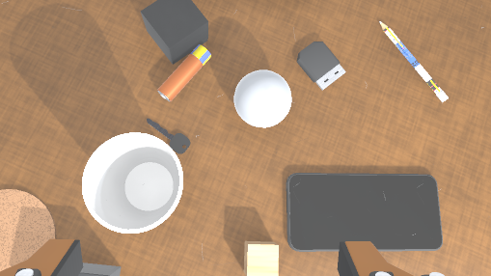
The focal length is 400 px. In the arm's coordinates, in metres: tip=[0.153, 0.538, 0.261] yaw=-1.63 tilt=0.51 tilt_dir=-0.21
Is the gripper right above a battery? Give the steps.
Battery: at (184, 72)
Spot straight below the gripper: (205, 219)
Offset right in the picture ≈ -0.026 m
Offset up in the picture ≈ 0.144 m
Picture right, in the arm's axes = (cos(yaw), sin(yaw)) = (cos(-1.63), sin(-1.63)) = (-0.059, -0.998)
Picture up, in the arm's axes = (-sin(yaw), cos(yaw)) = (0.998, -0.059)
Move = offset right * picture right + offset up * picture up = -0.026 * (-0.059, -0.998) + 0.144 * (0.998, -0.059) = (0.145, 0.017) m
Target = tip + move = (0.153, 0.538) + (0.145, 0.017) = (0.298, 0.555) m
Distance to move = sqrt(0.145^2 + 0.017^2) = 0.146 m
Lined up (within 0.02 m)? 0.146 >= 0.02, so no
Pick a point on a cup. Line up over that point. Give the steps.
Cup: at (132, 182)
Spot straight below the gripper: (205, 219)
Offset right in the picture ≈ -0.072 m
Offset up in the picture ≈ 0.034 m
Picture right, in the arm's axes = (cos(yaw), sin(yaw)) = (cos(-1.63), sin(-1.63)) = (-0.059, -0.998)
Picture up, in the arm's axes = (-sin(yaw), cos(yaw)) = (0.998, -0.059)
Move = offset right * picture right + offset up * picture up = -0.072 * (-0.059, -0.998) + 0.034 * (0.998, -0.059) = (0.038, 0.070) m
Target = tip + move = (0.153, 0.538) + (0.038, 0.070) = (0.191, 0.608) m
Distance to move = sqrt(0.038^2 + 0.070^2) = 0.080 m
Lined up before moving (within 0.02 m)? 0.080 >= 0.02, so no
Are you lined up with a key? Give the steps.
Key: at (175, 139)
Spot straight below the gripper: (205, 219)
Offset right in the picture ≈ -0.033 m
Offset up in the picture ≈ 0.078 m
Picture right, in the arm's axes = (cos(yaw), sin(yaw)) = (cos(-1.63), sin(-1.63)) = (-0.059, -0.998)
Picture up, in the arm's axes = (-sin(yaw), cos(yaw)) = (0.998, -0.059)
Move = offset right * picture right + offset up * picture up = -0.033 * (-0.059, -0.998) + 0.078 * (0.998, -0.059) = (0.080, 0.028) m
Target = tip + move = (0.153, 0.538) + (0.080, 0.028) = (0.233, 0.566) m
Distance to move = sqrt(0.080^2 + 0.028^2) = 0.085 m
Lined up (within 0.02 m)? 0.085 >= 0.02, so no
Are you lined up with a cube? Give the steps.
Cube: at (176, 24)
Spot straight below the gripper: (205, 219)
Offset right in the picture ≈ -0.034 m
Offset up in the picture ≈ 0.182 m
Picture right, in the arm's axes = (cos(yaw), sin(yaw)) = (cos(-1.63), sin(-1.63)) = (-0.059, -0.998)
Picture up, in the arm's axes = (-sin(yaw), cos(yaw)) = (0.998, -0.059)
Move = offset right * picture right + offset up * picture up = -0.034 * (-0.059, -0.998) + 0.182 * (0.998, -0.059) = (0.184, 0.023) m
Target = tip + move = (0.153, 0.538) + (0.184, 0.023) = (0.337, 0.561) m
Distance to move = sqrt(0.184^2 + 0.023^2) = 0.185 m
Lined up (within 0.02 m)? 0.185 >= 0.02, so no
